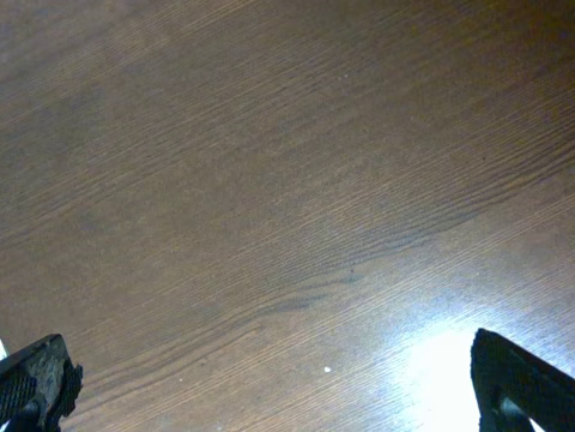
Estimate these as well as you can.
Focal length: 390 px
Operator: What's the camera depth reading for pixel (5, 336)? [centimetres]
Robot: 33.0
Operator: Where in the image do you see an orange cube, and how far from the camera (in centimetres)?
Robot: can't see any orange cube
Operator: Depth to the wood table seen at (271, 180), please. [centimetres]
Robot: 35.8
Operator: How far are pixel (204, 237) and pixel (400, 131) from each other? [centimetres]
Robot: 20.6
